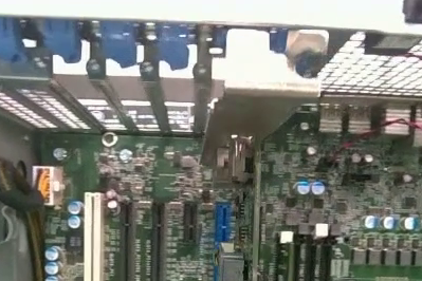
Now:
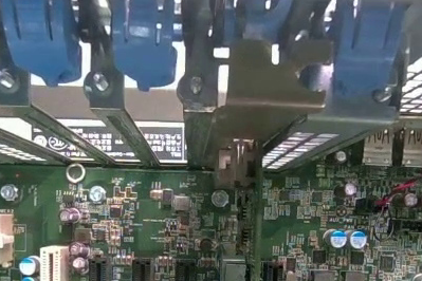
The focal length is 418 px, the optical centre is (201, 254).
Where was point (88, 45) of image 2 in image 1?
[141, 46]
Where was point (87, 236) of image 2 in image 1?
[117, 186]
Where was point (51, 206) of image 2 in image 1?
[91, 164]
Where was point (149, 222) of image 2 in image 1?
[164, 176]
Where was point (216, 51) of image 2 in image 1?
[211, 50]
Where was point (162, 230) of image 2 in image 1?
[173, 182]
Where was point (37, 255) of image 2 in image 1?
[81, 199]
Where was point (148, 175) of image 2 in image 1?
[163, 141]
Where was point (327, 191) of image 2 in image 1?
[295, 153]
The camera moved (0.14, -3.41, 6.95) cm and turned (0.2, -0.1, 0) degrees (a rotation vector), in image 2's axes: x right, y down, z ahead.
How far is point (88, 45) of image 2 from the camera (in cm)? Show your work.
Match in image 1: (141, 46)
Lens distortion: small
Without the rotation = (141, 46) rotated by (-0.2, 0.1, 0) degrees = (142, 48)
Disparity in x = 142 - 88 = 54 px
Pixels from centre = 142 - 201 = -59 px
Depth = (focal length × move right - pixels from centre × move ahead) / disparity = (418 × 0.14 - (-59) × 6.95) / 54 = (58.52 - (-410.05)) / 54 = 468.57 / 54 = 8.7 cm
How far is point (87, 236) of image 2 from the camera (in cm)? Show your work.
Match in image 1: (117, 186)
Lens distortion: small
Without the rotation = (117, 186) rotated by (-0.2, 0.1, 0) degrees = (118, 188)
Disparity in y = 188 - 236 = -48 px
Pixels from centre = 188 - 254 = -66 px
Depth = (focal length × move down - pixels from centre × move ahead) / disparity = (418 × (-3.41) - (-66) × 6.95) / (-48) = (-1425.38 - (-458.7)) / (-48) = -966.68 / (-48) = 20.1 cm
